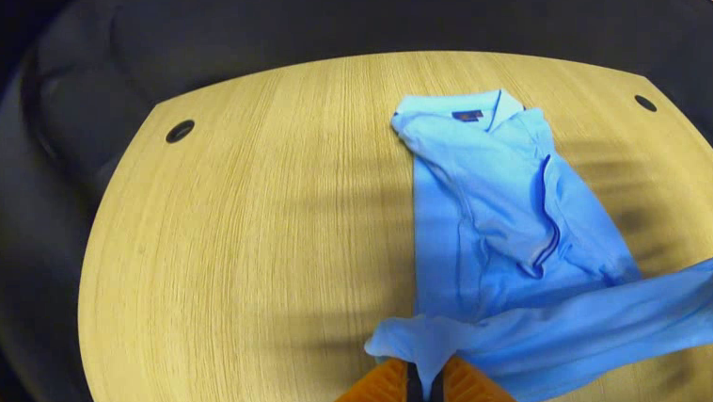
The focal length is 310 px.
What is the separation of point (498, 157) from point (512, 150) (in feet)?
0.09

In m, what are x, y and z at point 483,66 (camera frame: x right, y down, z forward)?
(0.216, -0.289, 0.468)

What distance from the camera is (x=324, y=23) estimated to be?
0.43m

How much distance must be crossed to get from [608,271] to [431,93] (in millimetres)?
368

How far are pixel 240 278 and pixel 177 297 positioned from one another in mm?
90

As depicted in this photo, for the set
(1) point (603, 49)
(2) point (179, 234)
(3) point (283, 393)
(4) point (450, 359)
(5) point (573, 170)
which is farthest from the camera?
(1) point (603, 49)

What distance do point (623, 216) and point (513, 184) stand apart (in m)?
0.15

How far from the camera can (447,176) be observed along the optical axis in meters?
0.29

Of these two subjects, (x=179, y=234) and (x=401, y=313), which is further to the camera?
(x=179, y=234)

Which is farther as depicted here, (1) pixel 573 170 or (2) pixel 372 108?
(2) pixel 372 108

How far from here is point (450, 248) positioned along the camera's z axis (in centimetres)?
25.9

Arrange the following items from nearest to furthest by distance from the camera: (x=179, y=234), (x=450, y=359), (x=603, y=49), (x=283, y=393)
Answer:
(x=450, y=359) < (x=283, y=393) < (x=179, y=234) < (x=603, y=49)

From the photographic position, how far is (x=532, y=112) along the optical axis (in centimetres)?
34.2

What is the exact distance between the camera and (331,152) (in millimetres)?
369

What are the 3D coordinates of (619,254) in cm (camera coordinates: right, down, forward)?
(25.0, 5.5, 20.4)

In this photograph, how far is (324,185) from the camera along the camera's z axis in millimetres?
337

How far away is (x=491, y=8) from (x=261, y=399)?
66.9 cm

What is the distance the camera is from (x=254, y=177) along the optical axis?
0.36 meters

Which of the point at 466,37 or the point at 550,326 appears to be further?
the point at 466,37

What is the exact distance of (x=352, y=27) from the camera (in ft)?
1.46

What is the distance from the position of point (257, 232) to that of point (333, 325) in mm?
140

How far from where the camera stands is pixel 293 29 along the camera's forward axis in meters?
0.44

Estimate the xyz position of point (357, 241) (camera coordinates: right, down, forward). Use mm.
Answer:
(1, 43, 285)
